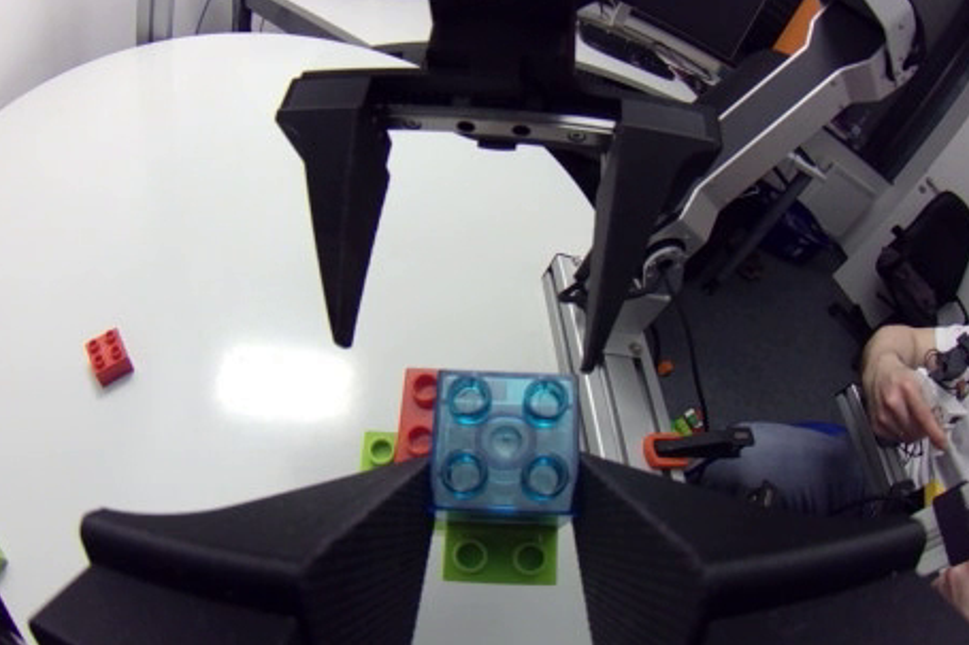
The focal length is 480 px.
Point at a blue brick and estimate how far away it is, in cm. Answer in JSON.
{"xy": [503, 441], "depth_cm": 9.8}
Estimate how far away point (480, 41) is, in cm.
13.9
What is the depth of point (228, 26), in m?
1.08
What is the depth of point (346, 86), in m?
0.14
